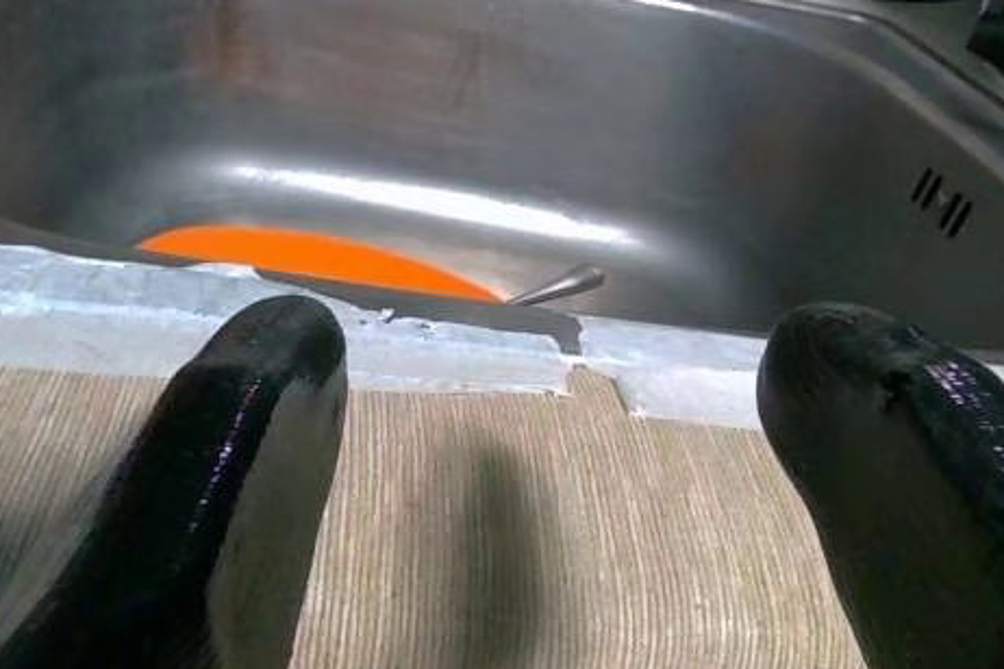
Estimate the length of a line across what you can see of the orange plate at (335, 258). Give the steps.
Actual size ≈ 16.6 cm
Endpoints: (161, 233), (460, 276)
Apparent size = √((460 − 161)² + (276 − 233)²) = 302 px
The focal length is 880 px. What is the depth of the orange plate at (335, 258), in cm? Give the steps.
Distance from the camera = focal length × actual size / apparent size = 880 × 16.6 / 302 = 48.4 cm
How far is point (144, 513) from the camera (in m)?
0.063
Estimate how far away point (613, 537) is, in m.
0.161
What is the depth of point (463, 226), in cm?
59.5
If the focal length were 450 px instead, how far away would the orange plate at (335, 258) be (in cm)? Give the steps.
Distance from the camera = focal length × actual size / apparent size = 450 × 16.6 / 302 = 24.7 cm
